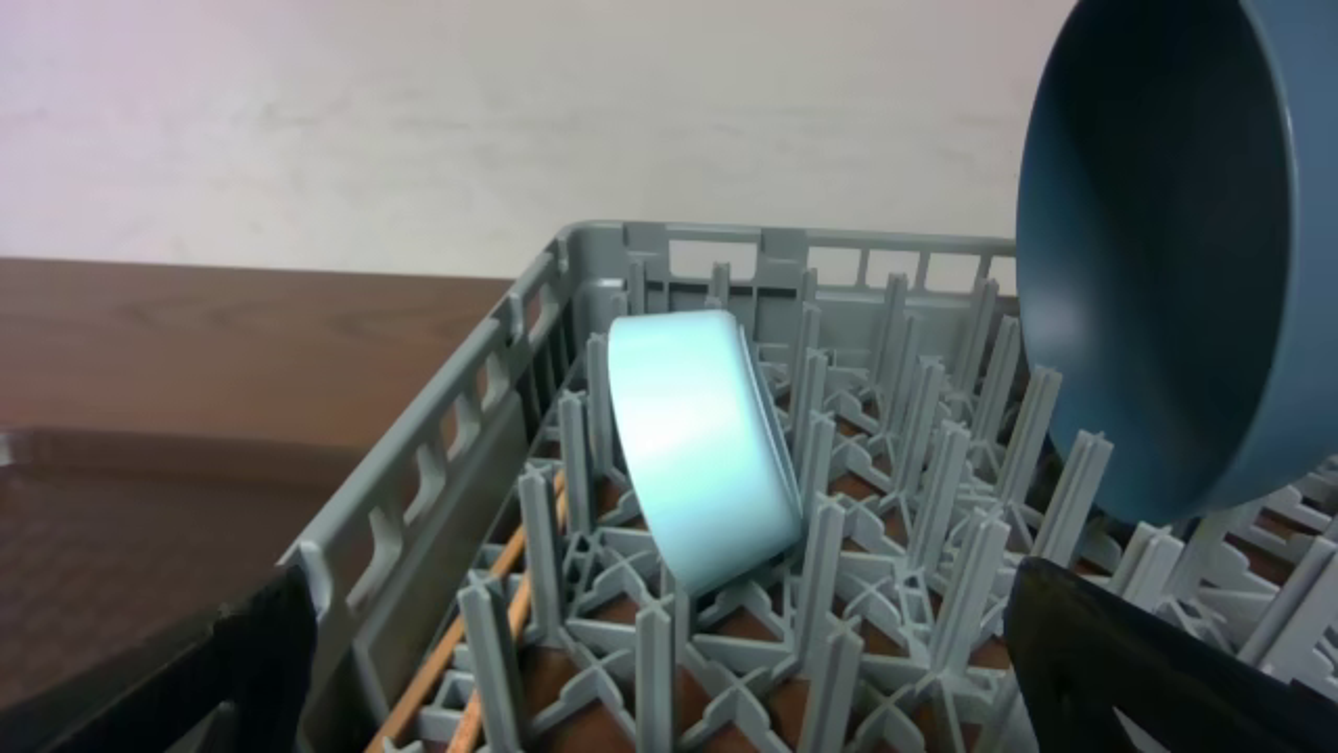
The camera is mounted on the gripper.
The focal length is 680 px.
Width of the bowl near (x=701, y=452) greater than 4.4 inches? no
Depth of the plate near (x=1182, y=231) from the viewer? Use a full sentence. The plate near (x=1182, y=231) appears at a camera distance of 11 inches.
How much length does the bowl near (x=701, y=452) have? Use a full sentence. End to end, the bowl near (x=701, y=452) spans about 4 inches.
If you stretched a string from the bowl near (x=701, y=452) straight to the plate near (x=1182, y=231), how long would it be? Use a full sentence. The distance separating the bowl near (x=701, y=452) and the plate near (x=1182, y=231) is roughly 9 inches.
